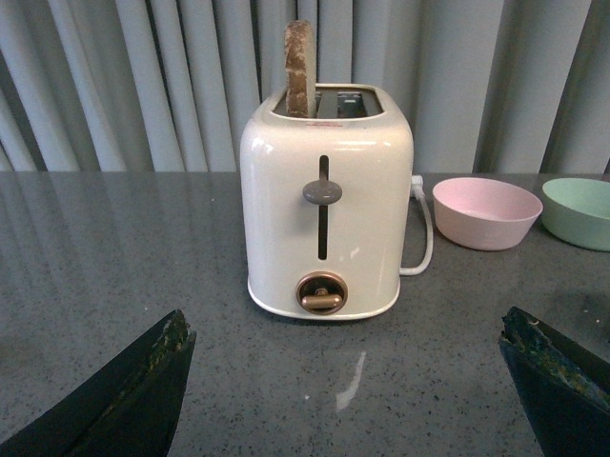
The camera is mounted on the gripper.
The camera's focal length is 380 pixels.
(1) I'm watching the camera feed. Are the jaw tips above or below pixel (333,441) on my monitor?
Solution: In the photo, the jaw tips are above pixel (333,441).
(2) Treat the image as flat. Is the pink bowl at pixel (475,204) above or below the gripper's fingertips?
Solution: The pink bowl at pixel (475,204) appears above the gripper's fingertips in the image.
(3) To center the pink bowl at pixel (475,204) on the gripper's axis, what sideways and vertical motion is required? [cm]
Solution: Shift 21.0 centimetres right and 14.0 centimetres down.
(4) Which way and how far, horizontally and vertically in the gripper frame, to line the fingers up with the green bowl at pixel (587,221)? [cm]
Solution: Go 29.2 centimetres right and 11.9 centimetres down.
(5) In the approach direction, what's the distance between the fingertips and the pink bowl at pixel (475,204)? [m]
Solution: 0.362 metres.
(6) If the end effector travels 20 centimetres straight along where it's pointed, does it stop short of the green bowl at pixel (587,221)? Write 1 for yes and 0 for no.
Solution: 1
